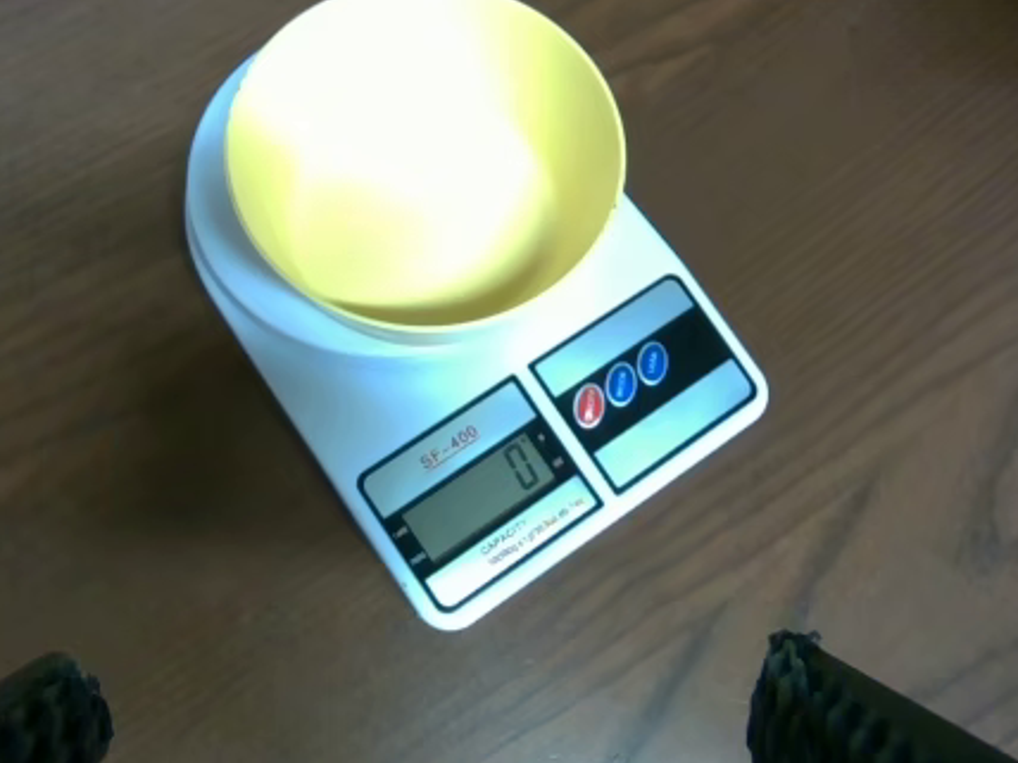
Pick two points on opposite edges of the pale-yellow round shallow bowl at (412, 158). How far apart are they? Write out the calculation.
True size: about 11.7 cm
Opposite edges: (227, 161), (624, 161)
Apparent size = 624 - 227 = 397 px
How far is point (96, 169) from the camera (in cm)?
31.7
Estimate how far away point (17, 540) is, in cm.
27.5
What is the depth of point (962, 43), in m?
0.344
